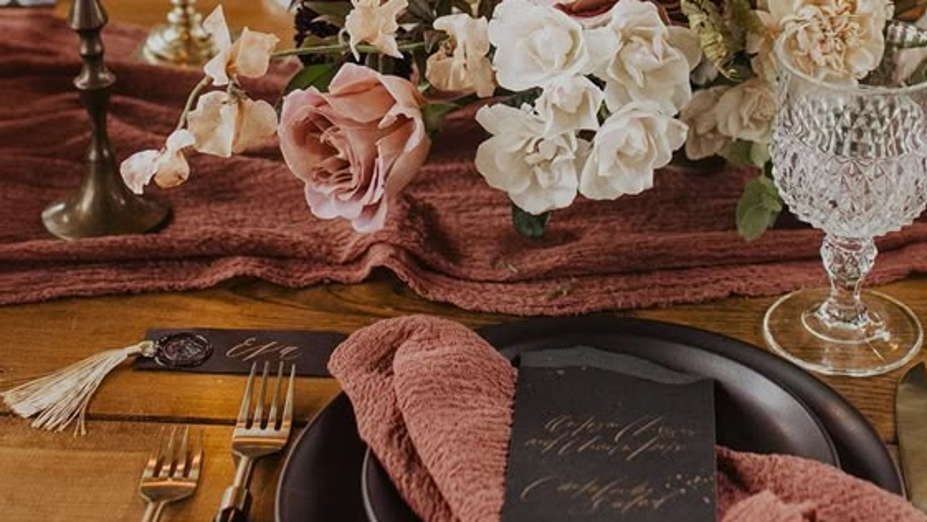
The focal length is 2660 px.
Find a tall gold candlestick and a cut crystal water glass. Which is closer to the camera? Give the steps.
Tall gold candlestick: at (93, 90), depth ≈ 147.0 cm
Cut crystal water glass: at (856, 195), depth ≈ 132.9 cm
Compare the depths: 132.9 < 147.0
Closer to the camera: cut crystal water glass
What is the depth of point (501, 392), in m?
1.27
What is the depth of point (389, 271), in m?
1.44
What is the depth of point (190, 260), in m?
1.45
